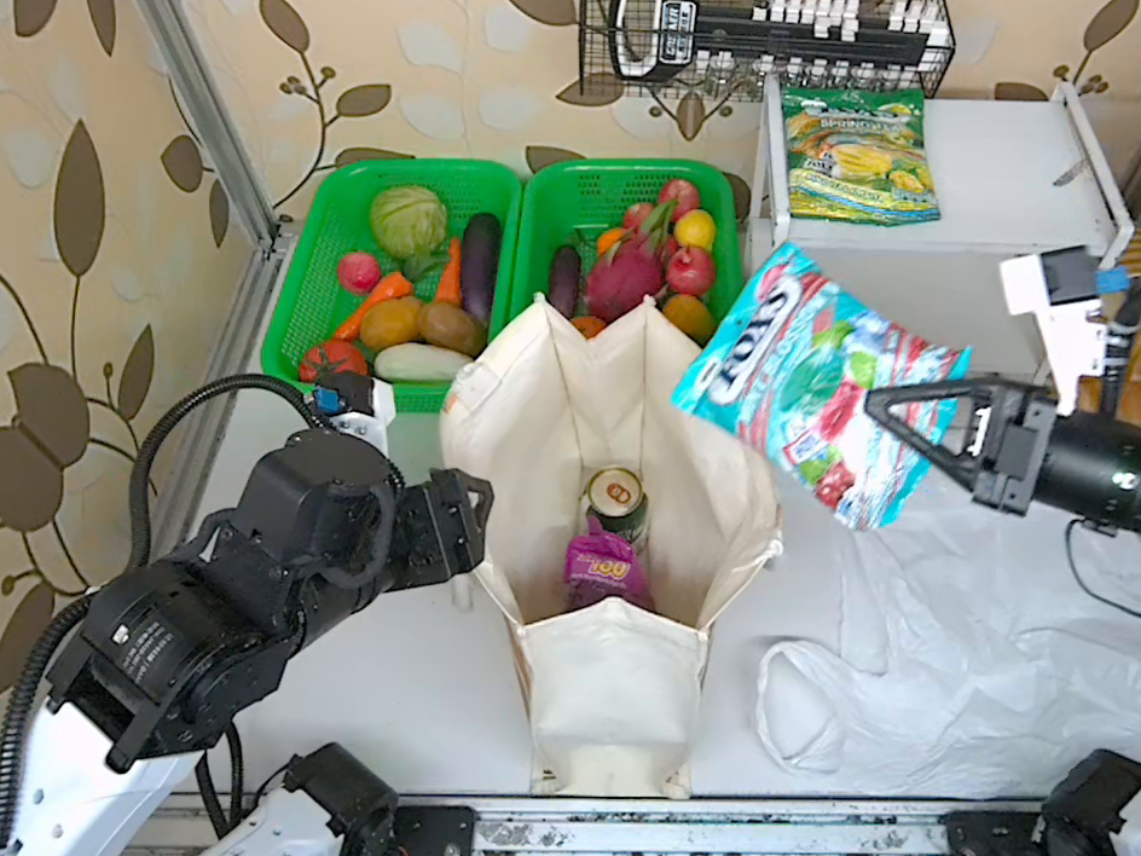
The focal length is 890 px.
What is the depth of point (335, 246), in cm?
114.7
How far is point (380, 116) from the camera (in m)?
1.127
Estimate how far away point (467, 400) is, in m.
0.745
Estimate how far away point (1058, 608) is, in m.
0.880
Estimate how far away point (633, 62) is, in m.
0.876
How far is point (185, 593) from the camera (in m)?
0.432
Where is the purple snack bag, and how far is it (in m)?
(597, 565), 0.783 m
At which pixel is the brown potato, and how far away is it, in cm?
(446, 327), 103.5 cm
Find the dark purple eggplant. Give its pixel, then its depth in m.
(481, 237), 1.148 m
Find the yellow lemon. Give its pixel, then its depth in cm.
(694, 229), 112.6 cm
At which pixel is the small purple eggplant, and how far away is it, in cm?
(565, 271), 113.4 cm
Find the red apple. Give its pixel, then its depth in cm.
(682, 261), 109.4 cm
